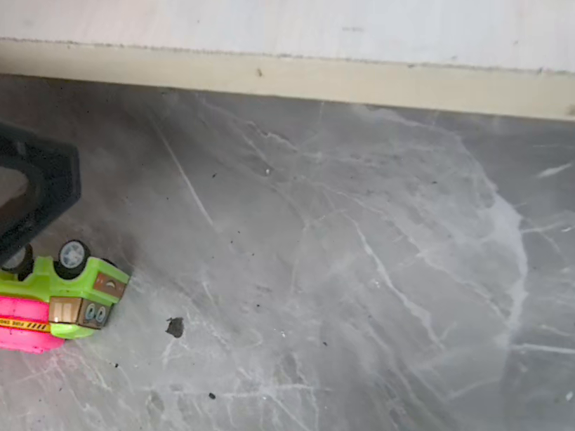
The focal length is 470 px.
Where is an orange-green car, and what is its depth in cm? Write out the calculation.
Pixel: (50, 300)
Opposite edges: (13, 350), (86, 248)
Apparent size = √((86 - 13)² + (350 - 248)²) = 125 px
Physical size ≈ 4.4 cm
Depth = focal length × physical size / apparent size = 470 × 4.4 / 125 = 16.5 cm
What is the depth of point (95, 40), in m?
0.147
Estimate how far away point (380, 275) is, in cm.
17.3
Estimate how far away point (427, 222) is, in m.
0.176
